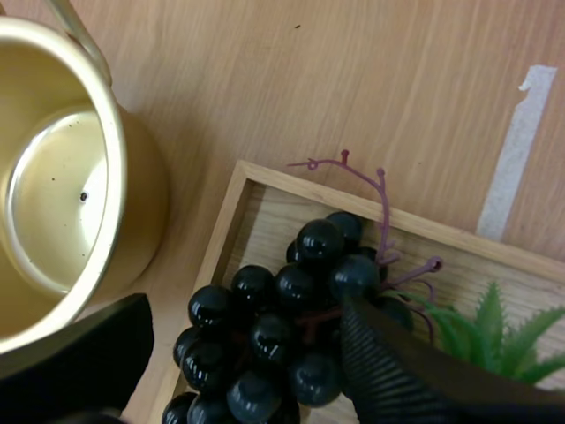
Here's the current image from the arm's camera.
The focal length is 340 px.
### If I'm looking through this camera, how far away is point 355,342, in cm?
~9.7 cm

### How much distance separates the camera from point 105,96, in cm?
~14.7 cm

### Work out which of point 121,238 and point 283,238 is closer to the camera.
Point 121,238

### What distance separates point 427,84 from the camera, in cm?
~18.2 cm

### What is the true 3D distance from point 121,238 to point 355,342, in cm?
~11.5 cm

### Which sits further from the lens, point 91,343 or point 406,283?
Point 406,283

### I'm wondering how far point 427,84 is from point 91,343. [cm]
~18.9 cm

